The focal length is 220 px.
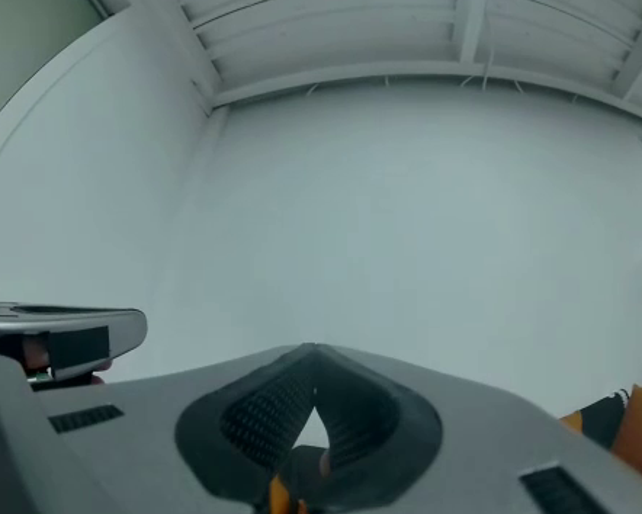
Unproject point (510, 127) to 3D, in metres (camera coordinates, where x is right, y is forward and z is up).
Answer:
(1.259, 1.018, 0.826)

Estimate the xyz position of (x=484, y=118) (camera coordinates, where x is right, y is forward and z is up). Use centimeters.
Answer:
(109.1, 107.5, 89.4)

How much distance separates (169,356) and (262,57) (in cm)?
205.5

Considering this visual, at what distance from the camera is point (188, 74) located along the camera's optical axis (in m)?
1.163

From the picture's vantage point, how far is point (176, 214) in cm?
118.2

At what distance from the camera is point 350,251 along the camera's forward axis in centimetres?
93.3

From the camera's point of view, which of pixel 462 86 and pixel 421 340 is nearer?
pixel 421 340

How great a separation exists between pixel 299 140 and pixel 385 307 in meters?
1.083

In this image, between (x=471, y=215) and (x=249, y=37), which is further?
(x=249, y=37)

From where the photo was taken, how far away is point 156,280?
41.61 inches

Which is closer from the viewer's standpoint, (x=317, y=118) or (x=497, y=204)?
(x=497, y=204)

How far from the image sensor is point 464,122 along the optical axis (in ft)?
3.566

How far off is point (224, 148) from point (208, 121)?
16.36 inches

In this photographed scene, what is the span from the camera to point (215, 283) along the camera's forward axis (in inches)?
39.06

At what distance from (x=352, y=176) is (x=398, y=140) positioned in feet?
1.264

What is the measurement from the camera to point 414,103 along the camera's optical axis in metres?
1.213

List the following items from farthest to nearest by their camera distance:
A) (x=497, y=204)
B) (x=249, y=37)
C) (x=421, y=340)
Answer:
(x=249, y=37), (x=497, y=204), (x=421, y=340)

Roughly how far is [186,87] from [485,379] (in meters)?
2.377

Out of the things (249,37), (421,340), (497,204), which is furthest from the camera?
(249,37)

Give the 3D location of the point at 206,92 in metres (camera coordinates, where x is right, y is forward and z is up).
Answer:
(-0.912, 1.332, 1.278)

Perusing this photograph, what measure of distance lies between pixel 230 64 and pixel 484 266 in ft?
7.131

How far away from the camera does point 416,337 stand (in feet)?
2.482

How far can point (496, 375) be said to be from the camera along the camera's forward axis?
2.084 ft
